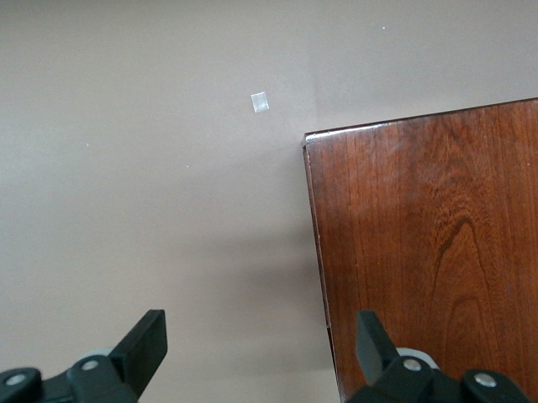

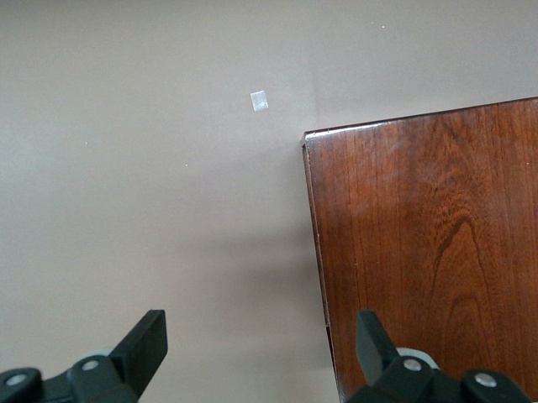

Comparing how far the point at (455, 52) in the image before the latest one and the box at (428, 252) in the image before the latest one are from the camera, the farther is the point at (455, 52) in the image before the latest one.
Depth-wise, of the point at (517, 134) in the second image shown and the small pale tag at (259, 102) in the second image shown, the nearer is the point at (517, 134) in the second image shown.
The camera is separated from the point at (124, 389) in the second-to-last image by nine centimetres.
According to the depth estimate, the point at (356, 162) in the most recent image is thirty-four centimetres from the camera.
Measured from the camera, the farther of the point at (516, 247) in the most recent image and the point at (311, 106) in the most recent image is the point at (311, 106) in the most recent image.
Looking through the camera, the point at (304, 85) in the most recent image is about fifty-three centimetres away.
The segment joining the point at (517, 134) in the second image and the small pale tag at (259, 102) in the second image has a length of thirty-five centimetres.
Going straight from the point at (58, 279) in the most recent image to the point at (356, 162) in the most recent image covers fifty-eight centimetres.
